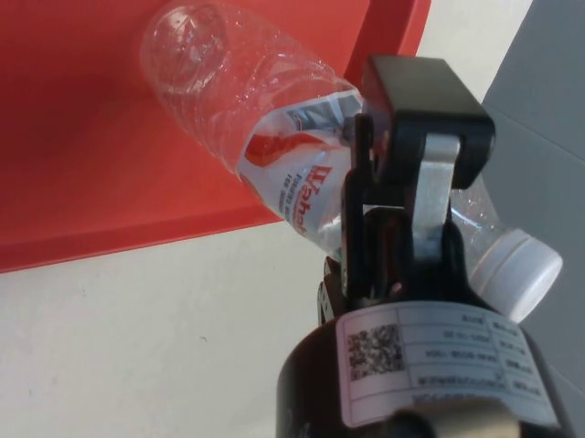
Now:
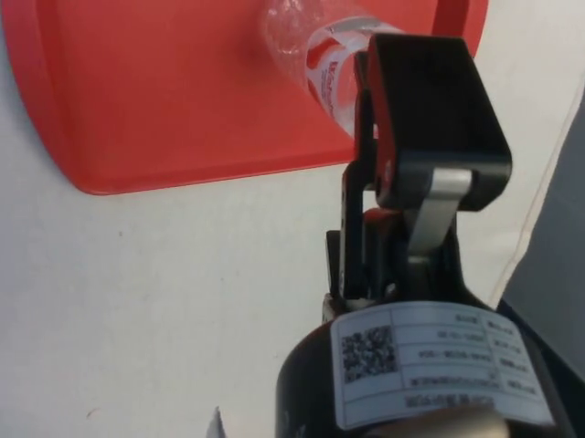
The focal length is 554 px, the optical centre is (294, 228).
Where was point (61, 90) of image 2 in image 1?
out of view
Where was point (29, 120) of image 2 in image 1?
out of view
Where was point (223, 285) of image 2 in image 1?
[30, 396]
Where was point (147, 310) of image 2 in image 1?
out of view
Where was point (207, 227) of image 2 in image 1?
[10, 323]
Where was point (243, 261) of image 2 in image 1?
[64, 360]
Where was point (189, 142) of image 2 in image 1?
out of view
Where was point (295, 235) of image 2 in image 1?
[143, 318]
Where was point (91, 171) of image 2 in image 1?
out of view
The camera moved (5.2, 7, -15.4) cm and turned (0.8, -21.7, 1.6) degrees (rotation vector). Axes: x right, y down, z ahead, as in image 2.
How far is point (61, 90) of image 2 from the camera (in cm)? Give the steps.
Match in image 1: out of view, so can't triangulate
Depth ≈ 41.8 cm
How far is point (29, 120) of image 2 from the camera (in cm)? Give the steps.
Match in image 1: out of view, so can't triangulate
Depth ≈ 43.4 cm
